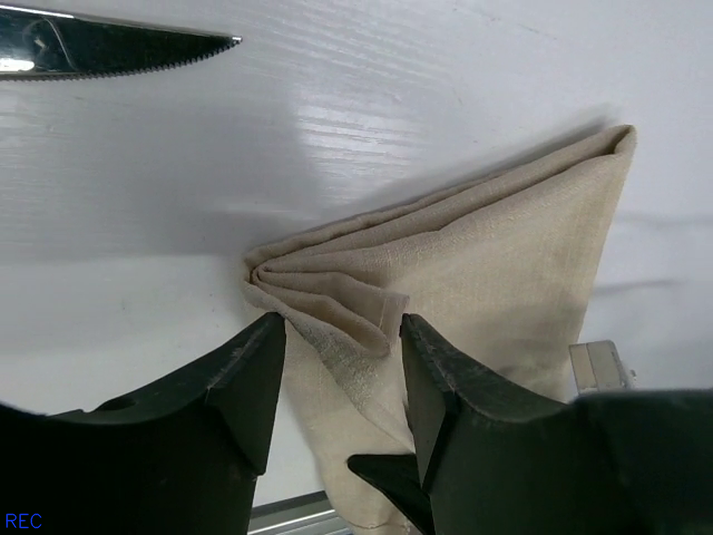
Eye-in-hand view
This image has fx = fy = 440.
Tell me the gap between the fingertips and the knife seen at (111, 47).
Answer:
around 10.1 cm
